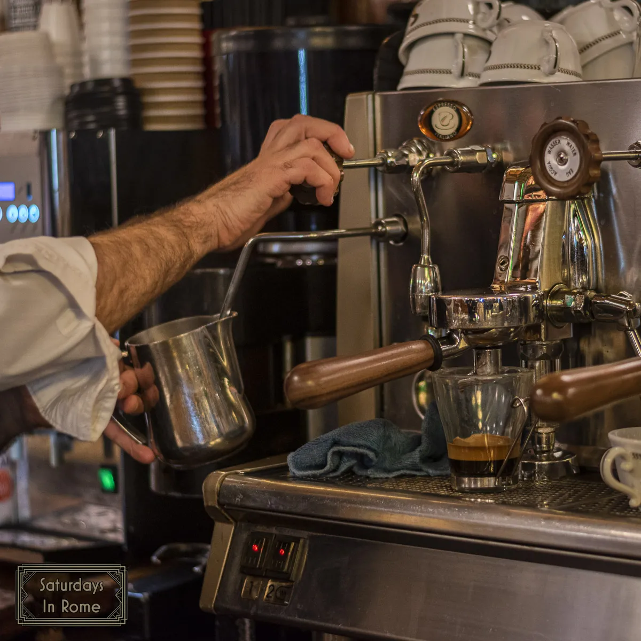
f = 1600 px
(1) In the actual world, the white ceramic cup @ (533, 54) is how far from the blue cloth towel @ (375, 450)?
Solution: Looks like 32.4 cm.
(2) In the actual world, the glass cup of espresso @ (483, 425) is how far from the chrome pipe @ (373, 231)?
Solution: Looks like 23.6 cm.
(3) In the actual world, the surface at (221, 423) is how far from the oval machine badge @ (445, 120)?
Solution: Looks like 29.4 cm.
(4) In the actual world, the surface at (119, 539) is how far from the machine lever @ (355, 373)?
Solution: Looks like 55.3 cm.
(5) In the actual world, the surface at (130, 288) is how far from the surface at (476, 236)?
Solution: Looks like 28.1 cm.
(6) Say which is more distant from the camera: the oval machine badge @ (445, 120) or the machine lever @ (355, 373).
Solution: I'd go with the oval machine badge.
